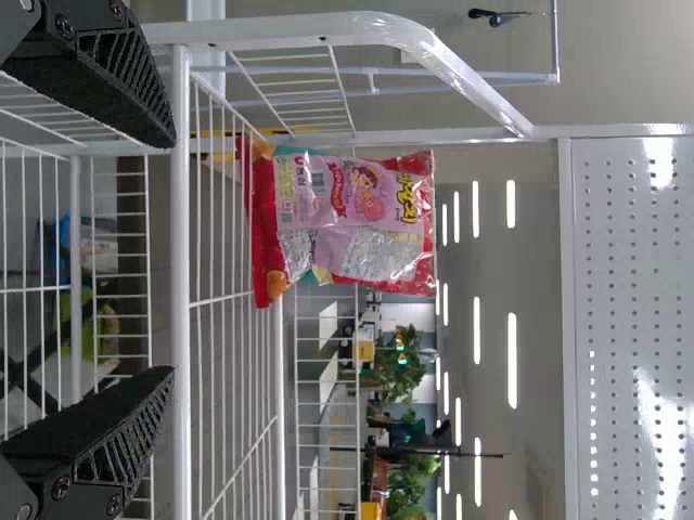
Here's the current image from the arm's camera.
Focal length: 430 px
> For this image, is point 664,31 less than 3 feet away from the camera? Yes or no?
no
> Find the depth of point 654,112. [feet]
approximately 4.6 feet
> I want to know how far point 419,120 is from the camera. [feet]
approximately 4.9 feet
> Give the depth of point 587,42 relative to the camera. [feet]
approximately 4.7 feet
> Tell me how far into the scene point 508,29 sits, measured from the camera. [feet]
approximately 4.8 feet
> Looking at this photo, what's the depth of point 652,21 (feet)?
approximately 4.7 feet
